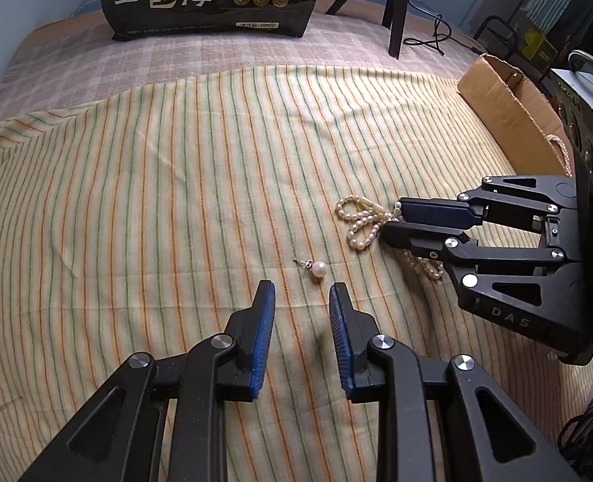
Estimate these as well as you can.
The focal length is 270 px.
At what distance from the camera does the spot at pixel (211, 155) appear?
158 millimeters
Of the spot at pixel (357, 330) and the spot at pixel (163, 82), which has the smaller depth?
the spot at pixel (357, 330)
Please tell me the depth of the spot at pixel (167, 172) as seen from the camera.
148 millimeters
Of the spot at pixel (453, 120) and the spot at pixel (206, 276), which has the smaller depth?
the spot at pixel (206, 276)
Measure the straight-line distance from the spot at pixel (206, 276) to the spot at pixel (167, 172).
69 millimeters
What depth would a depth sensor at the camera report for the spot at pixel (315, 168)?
172 millimeters
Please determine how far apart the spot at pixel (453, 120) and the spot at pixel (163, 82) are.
283 millimeters
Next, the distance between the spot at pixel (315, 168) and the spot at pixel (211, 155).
67 millimeters
